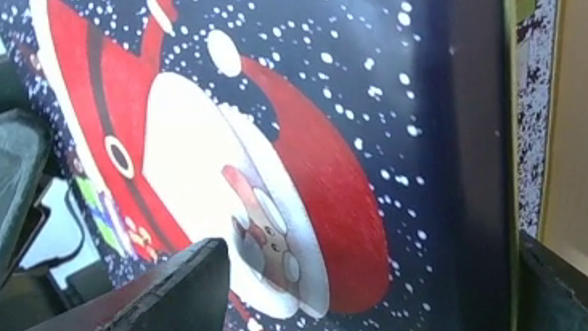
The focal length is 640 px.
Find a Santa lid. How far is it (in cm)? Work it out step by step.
Pixel: (312, 163)
Edges: (253, 60), (375, 304)
Apparent size = √((375 - 253)² + (304 - 60)²) = 273 px
Real size ≈ 5.1 cm
Depth = focal length · real size / apparent size = 640 · 5.1 / 273 = 12.0 cm
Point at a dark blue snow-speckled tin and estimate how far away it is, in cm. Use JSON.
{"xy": [277, 28], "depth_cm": 10.1}
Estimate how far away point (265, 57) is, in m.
0.107
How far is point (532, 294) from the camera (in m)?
0.117
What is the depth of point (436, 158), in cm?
9.4
